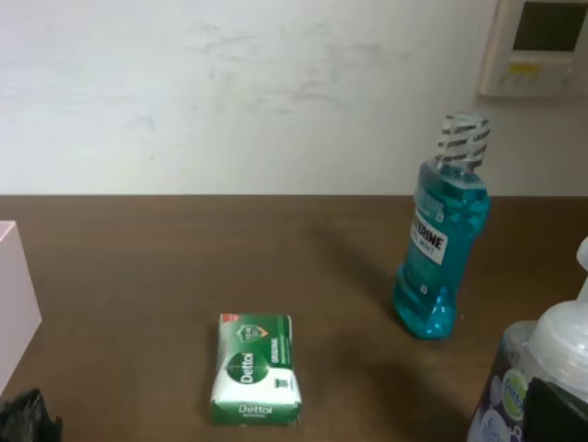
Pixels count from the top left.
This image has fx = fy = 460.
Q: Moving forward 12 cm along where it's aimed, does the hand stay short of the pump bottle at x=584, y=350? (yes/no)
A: No
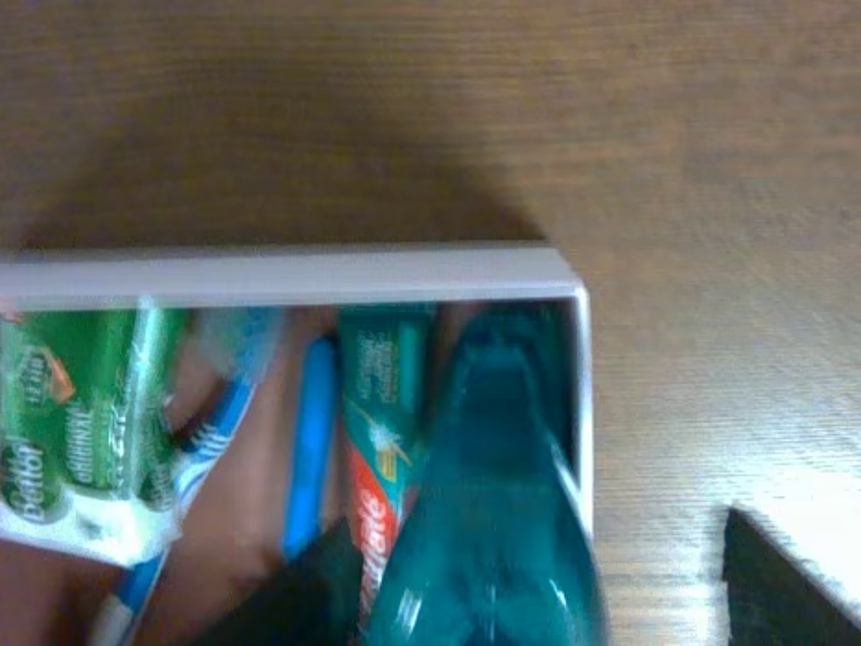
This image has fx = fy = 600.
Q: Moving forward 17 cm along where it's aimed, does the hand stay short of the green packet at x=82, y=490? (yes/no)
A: No
